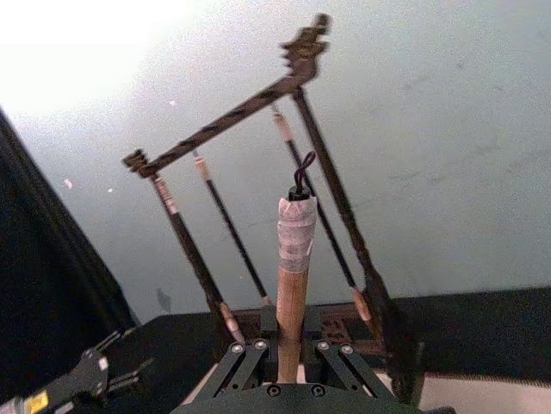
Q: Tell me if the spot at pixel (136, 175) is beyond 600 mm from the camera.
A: Yes.
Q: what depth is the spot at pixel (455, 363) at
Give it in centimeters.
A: Approximately 36 cm.
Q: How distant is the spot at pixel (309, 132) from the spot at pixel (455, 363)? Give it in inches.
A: Approximately 12 in.
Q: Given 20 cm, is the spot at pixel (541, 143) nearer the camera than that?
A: No.
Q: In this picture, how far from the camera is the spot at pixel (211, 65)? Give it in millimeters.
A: Approximately 547 mm.
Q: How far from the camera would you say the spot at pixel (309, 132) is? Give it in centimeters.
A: Approximately 31 cm.
